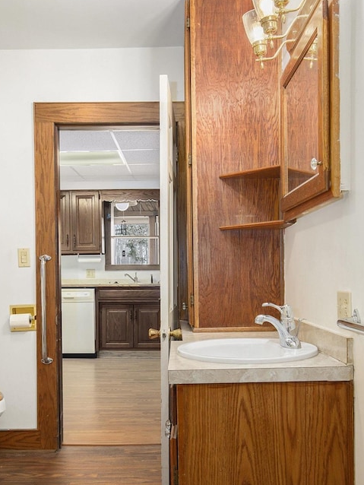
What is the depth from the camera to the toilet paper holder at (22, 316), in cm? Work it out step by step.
Edge pixels: (23, 304), (23, 331)
True size parallel to the image plane ≈ 16.6 cm
Apparent size = 331 - 304 = 27 px
Focal length ≈ 470 px
Depth = focal length × true size / apparent size = 470 × 16.6 / 27 = 289.0 cm
